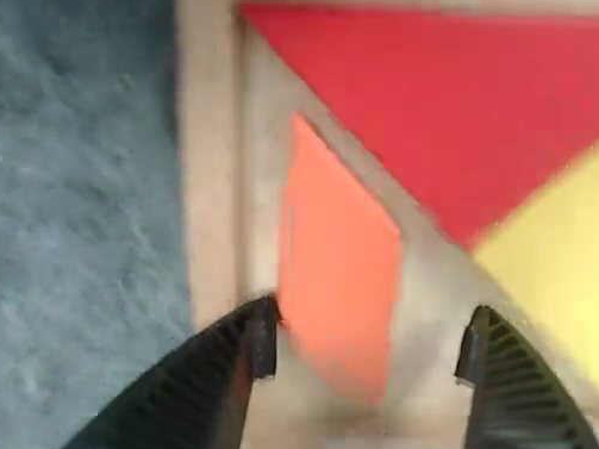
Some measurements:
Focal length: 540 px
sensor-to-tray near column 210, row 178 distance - 11 cm
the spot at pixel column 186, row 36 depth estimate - 10 cm
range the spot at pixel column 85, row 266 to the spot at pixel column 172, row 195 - 3 cm
